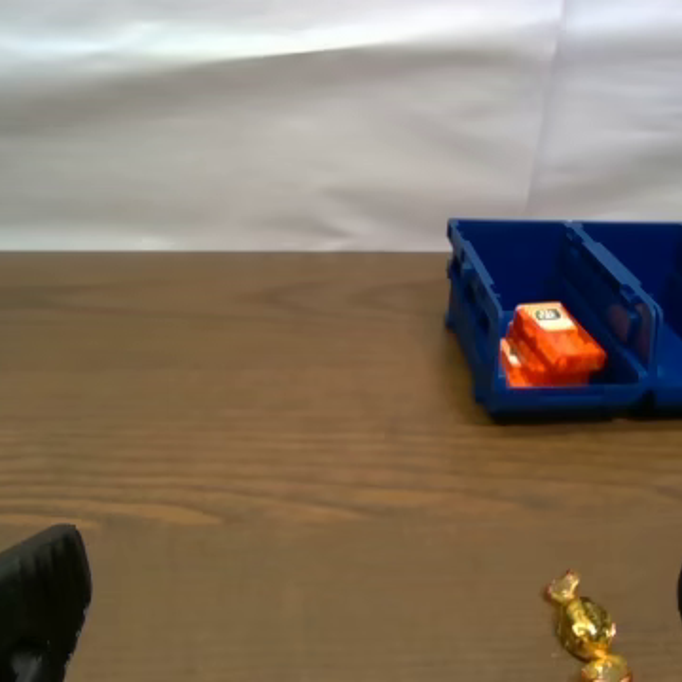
<question>Are my finger tips less than 8.6 cm off from the gold candy at (584, 622)?</question>
<answer>no</answer>
